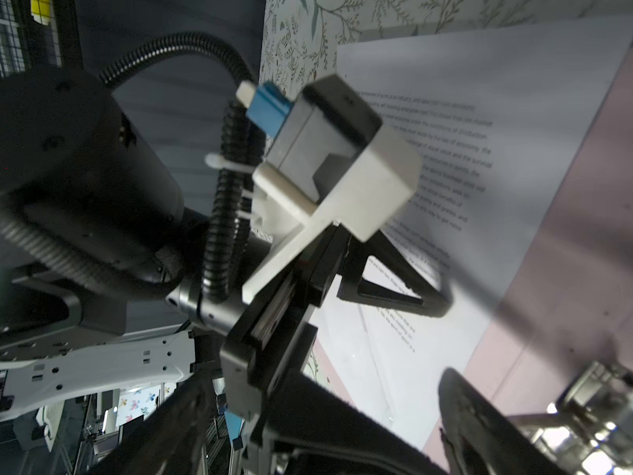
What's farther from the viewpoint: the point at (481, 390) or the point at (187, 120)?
The point at (187, 120) is more distant.
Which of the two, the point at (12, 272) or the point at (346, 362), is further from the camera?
The point at (346, 362).
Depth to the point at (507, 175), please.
Somewhere near 5.4 inches.
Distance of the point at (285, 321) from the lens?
Roughly 5.7 inches.
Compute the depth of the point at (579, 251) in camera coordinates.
Looks like 4.5 inches.
